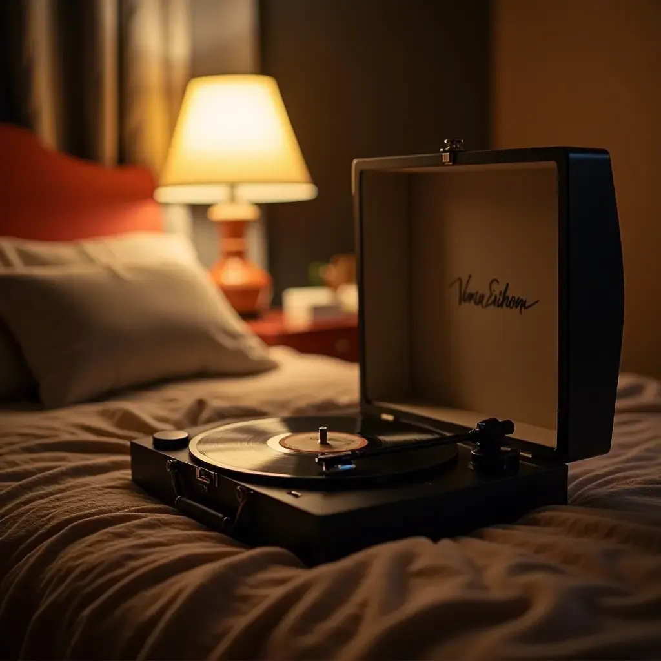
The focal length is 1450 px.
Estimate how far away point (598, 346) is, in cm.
153.1
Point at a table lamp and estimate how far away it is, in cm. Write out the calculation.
Pixel: (234, 170)
Edge pixels: (228, 75), (246, 317)
Apparent span = √((246 − 228)² + (317 − 75)²) = 243 px
Real span ≈ 48.1 cm
Distance from the camera = focal length × real span / apparent span = 1450 × 48.1 / 243 = 287.0 cm
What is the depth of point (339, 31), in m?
3.420
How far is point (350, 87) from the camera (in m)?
3.450
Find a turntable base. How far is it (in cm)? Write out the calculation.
Pixel: (342, 505)
Edge pixels: (134, 479), (563, 502)
Apparent span = √((563 − 134)² + (502 − 479)²) = 430 px
Real span ≈ 42.9 cm
Distance from the camera = focal length × real span / apparent span = 1450 × 42.9 / 430 = 144.7 cm
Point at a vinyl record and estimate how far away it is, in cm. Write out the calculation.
Pixel: (298, 453)
Edge pixels: (189, 447), (455, 451)
Apparent span = √((455 − 189)² + (451 − 447)²) = 266 px
Real span ≈ 28.9 cm
Distance from the camera = focal length × real span / apparent span = 1450 × 28.9 / 266 = 157.5 cm
